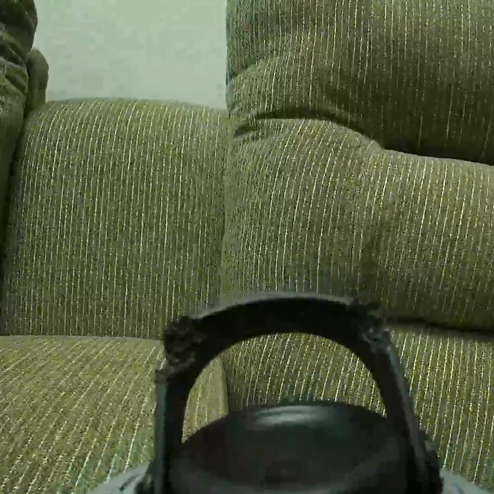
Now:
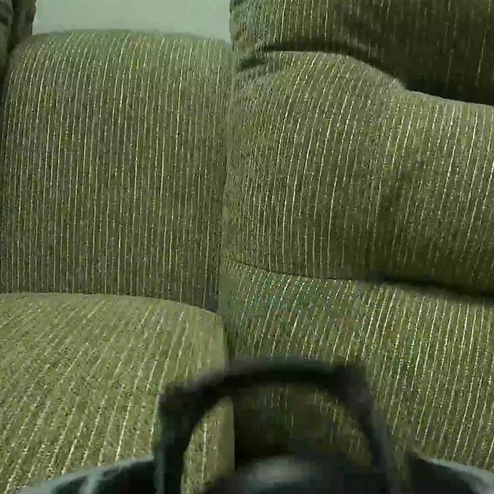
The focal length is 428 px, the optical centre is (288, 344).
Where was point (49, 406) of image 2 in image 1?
[65, 425]
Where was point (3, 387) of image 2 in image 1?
[24, 410]
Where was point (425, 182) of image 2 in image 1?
[402, 230]
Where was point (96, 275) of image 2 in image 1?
[104, 321]
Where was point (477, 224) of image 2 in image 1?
[451, 265]
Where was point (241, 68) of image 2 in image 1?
[236, 134]
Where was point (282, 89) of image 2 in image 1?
[273, 152]
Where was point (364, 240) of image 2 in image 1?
[349, 284]
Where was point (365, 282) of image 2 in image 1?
hidden
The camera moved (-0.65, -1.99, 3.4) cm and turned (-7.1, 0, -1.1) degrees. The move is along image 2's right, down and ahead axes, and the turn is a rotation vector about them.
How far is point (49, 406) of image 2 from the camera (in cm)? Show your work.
In image 1: (65, 425)
Lens distortion: too large to triangulate
Depth ≈ 23.8 cm
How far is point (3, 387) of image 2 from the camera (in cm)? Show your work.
In image 1: (24, 410)
Lens distortion: too large to triangulate
Depth ≈ 24.6 cm
